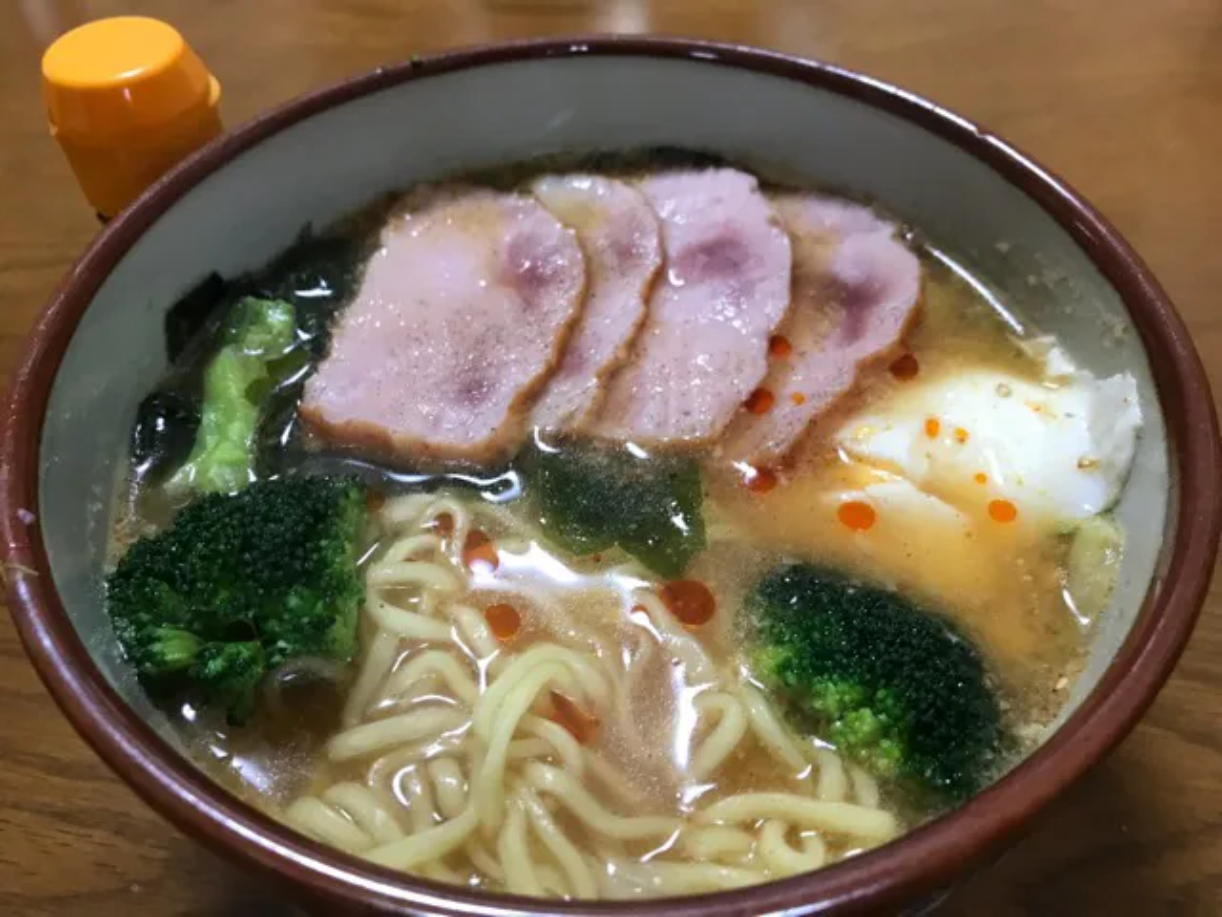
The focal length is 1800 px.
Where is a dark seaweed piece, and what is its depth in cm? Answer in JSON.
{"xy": [619, 503], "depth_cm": 31.7}
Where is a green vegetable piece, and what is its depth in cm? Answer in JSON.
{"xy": [877, 679], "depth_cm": 28.3}
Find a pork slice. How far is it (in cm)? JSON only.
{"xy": [449, 329], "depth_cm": 34.1}
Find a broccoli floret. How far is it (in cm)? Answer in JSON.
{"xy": [243, 589], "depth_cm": 28.6}
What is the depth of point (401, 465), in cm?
32.4
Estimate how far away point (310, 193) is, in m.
0.35
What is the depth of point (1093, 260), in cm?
31.4
